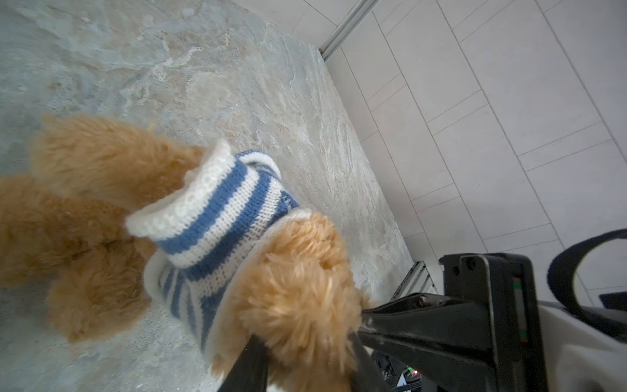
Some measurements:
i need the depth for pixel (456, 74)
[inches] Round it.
22 in.
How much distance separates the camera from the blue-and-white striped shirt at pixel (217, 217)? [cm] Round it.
10 cm.
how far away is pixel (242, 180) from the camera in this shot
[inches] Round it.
4 in.
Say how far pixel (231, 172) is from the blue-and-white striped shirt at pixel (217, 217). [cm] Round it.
2 cm.
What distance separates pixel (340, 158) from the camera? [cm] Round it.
56 cm.
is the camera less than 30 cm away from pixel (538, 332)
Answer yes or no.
Yes.
